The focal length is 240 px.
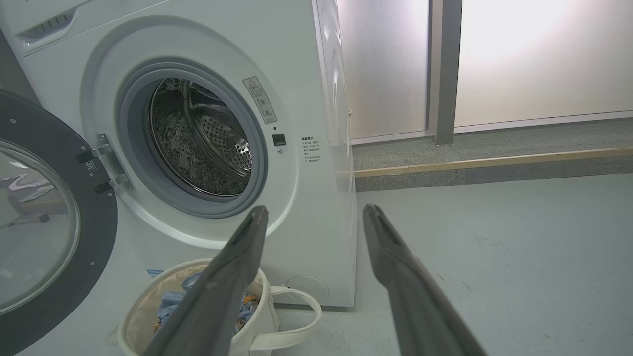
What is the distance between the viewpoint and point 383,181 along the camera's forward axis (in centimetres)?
117.5

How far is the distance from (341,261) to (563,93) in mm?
1480

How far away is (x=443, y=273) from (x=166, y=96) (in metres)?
0.902

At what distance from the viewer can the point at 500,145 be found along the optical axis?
1146 mm

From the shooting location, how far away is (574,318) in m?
0.517

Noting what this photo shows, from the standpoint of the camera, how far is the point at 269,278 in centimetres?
61.1

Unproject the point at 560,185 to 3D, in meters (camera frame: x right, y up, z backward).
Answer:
(1.035, -0.037, -0.985)

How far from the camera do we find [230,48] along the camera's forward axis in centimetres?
40.4

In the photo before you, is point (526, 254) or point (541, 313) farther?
point (526, 254)

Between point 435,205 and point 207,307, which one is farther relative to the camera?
point 435,205

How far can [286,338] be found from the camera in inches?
15.97

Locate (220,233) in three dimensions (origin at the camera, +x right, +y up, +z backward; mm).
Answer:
(-232, -140, -605)

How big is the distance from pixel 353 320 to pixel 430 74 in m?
1.200

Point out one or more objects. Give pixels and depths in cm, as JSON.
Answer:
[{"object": "washing machine", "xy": [306, 74], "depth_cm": 39.0}, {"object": "cream basket", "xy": [133, 316], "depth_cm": 49.8}, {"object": "raised kerb", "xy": [494, 162], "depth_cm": 105.2}]

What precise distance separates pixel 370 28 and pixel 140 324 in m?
1.411

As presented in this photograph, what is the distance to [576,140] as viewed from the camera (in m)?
1.057

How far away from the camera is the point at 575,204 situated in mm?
866

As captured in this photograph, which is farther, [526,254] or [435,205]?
[435,205]
